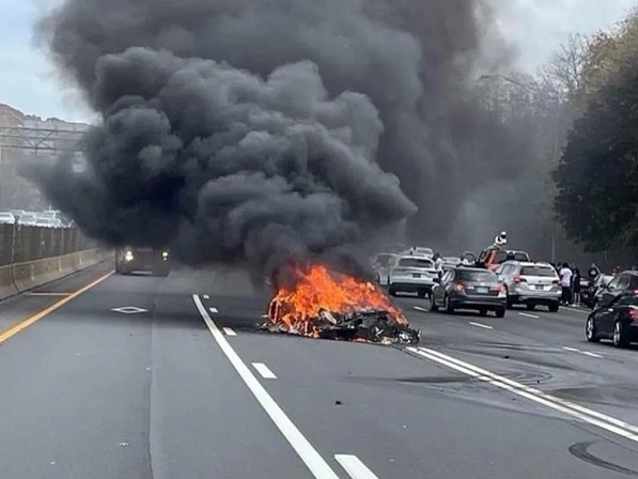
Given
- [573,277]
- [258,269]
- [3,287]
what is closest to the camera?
[258,269]

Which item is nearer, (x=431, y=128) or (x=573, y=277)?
(x=431, y=128)

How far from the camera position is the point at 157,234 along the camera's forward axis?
28.3 m

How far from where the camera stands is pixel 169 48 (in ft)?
100.0

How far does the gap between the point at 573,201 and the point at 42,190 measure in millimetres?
26094

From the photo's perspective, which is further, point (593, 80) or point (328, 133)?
point (593, 80)

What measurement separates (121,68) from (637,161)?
2453cm

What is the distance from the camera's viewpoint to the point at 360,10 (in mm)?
33084

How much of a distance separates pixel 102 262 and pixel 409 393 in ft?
177

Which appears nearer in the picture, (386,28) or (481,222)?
(386,28)

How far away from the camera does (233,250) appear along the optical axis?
26349 mm

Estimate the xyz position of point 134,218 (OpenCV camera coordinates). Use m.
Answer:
(-4.34, -0.49, 28.19)

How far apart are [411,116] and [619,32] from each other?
28.9 m

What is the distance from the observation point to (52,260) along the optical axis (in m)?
44.1

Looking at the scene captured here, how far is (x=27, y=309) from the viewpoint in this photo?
88.6 feet

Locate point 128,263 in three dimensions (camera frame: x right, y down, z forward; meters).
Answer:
(-8.09, 1.02, 51.02)

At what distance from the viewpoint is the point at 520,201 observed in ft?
193

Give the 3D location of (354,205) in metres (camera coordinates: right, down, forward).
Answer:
(0.79, -0.76, 26.95)

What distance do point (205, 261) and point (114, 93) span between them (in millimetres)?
5029

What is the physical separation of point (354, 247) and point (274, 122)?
139 inches

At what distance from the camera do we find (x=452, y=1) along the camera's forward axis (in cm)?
3543

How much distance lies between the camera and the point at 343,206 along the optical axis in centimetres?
2621

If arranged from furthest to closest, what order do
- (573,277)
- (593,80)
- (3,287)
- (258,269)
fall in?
(593,80) → (573,277) → (3,287) → (258,269)
